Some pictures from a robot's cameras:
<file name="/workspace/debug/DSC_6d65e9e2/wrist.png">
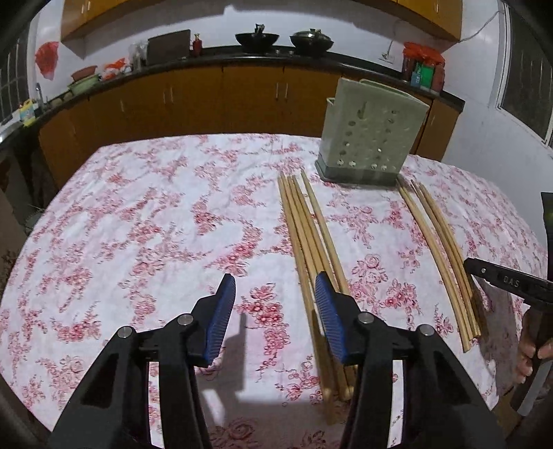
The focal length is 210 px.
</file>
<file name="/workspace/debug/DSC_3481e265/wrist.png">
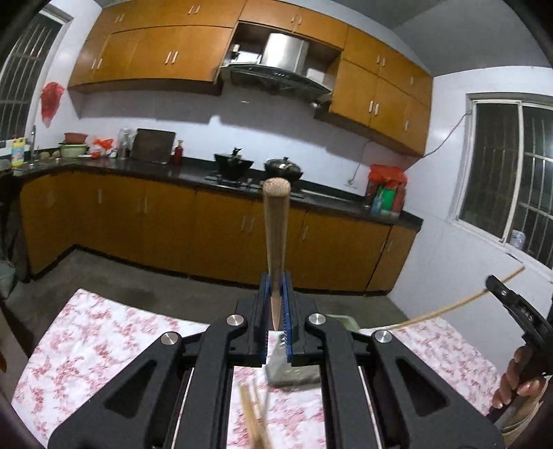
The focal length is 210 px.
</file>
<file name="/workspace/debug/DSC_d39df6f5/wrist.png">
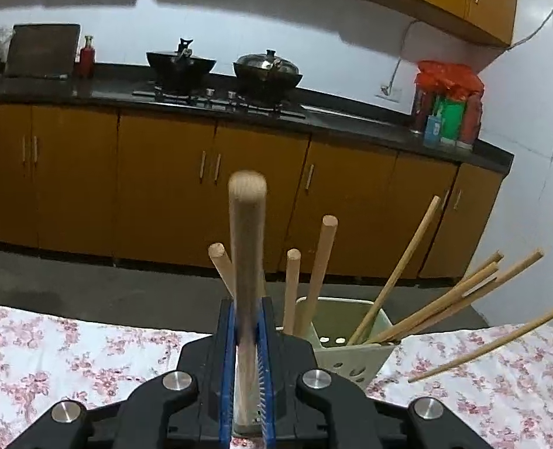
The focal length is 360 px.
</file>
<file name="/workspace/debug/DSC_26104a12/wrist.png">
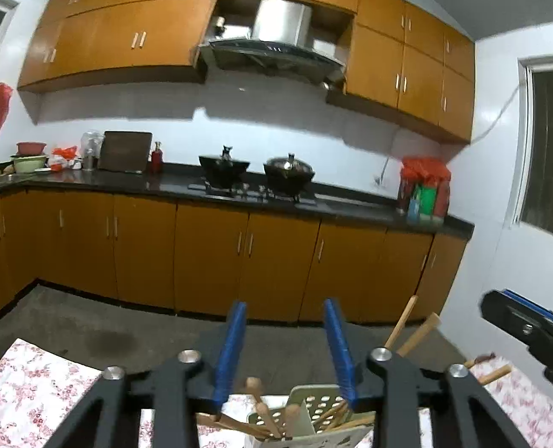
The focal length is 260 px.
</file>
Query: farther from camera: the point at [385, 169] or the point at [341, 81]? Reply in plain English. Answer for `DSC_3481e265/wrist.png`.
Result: That would be the point at [385, 169].
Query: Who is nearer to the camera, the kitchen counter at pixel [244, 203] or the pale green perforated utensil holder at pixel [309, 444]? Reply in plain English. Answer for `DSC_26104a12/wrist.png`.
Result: The pale green perforated utensil holder is the nearer one.
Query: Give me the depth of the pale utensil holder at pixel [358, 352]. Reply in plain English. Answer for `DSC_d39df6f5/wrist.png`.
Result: I'd say 28.8 cm.
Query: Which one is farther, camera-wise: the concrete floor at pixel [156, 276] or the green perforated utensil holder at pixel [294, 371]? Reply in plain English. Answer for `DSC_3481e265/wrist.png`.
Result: The concrete floor, I'd say.
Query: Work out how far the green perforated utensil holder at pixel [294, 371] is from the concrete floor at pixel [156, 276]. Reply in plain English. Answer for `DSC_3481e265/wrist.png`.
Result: Approximately 149.2 cm.
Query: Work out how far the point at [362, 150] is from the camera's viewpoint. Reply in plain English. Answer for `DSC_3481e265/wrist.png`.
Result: It's 197.1 cm away.
